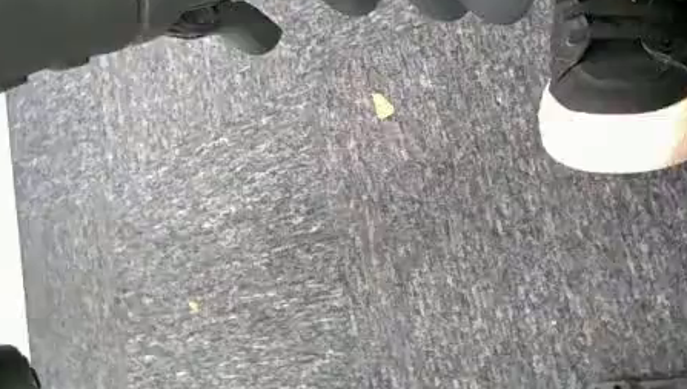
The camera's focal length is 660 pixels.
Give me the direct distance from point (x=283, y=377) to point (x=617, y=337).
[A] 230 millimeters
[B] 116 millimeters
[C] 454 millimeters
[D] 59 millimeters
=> C
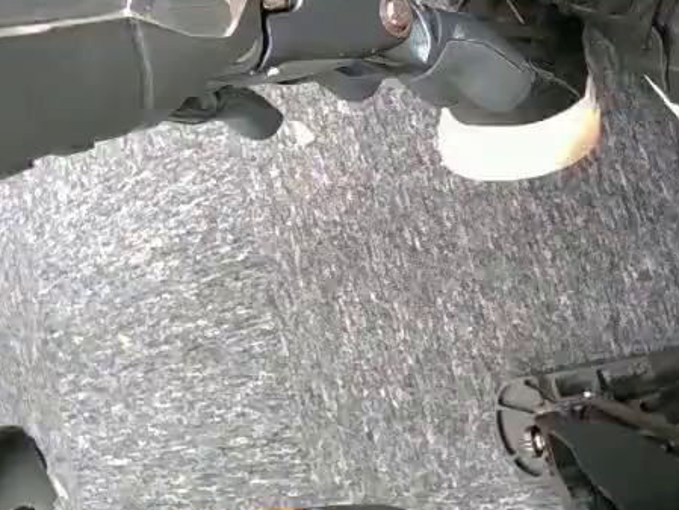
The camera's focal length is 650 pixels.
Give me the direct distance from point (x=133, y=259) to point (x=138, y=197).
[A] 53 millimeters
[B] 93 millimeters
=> B
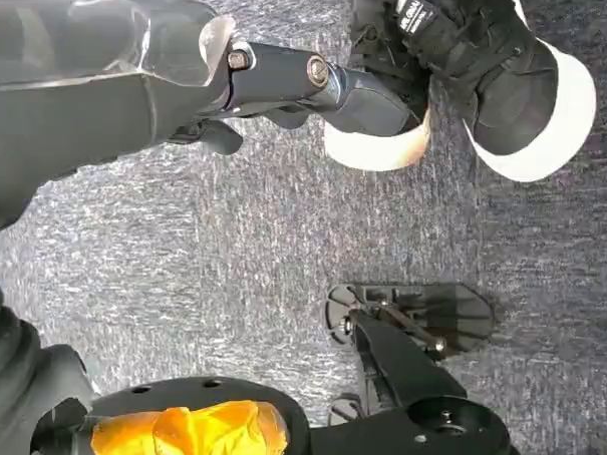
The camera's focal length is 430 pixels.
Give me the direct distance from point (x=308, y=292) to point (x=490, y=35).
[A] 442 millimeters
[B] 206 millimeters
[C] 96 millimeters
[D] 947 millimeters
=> A
